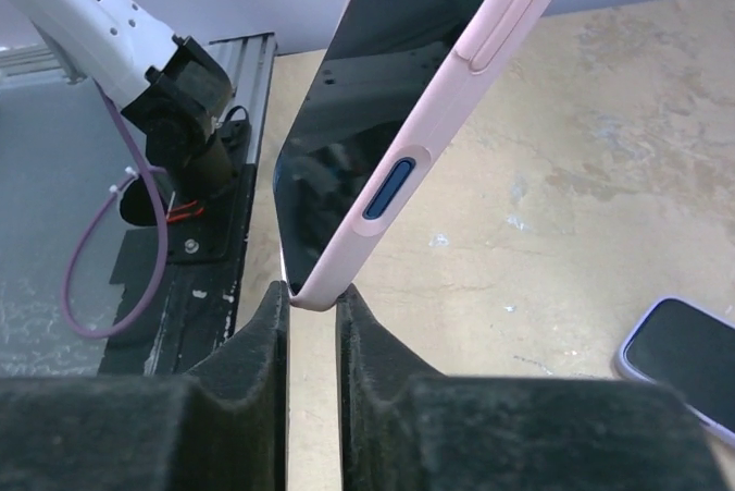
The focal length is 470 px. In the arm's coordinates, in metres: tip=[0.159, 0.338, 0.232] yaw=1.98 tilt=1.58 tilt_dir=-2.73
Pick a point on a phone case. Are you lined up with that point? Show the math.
Phone case: at (433, 126)
Where the gripper would land if it went straight down: (315, 291)
Offset right in the image ≈ 0.036 m
Offset up in the image ≈ -0.003 m
Image right, in the arm's axes = (cos(yaw), sin(yaw)) = (cos(1.98), sin(1.98)) = (-0.398, 0.917)
Image up, in the arm's axes = (-sin(yaw), cos(yaw)) = (-0.917, -0.398)
Move = offset right × image right + offset up × image up = 0.036 × (-0.398, 0.917) + (-0.003) × (-0.917, -0.398) = (-0.012, 0.034) m
Goal = tip + move = (0.159, 0.338) + (-0.012, 0.034) = (0.147, 0.372) m
Distance to move = √((-0.012)² + 0.034²) = 0.036 m
Lined up (within 0.02 m)? 0.036 ≥ 0.02, so no
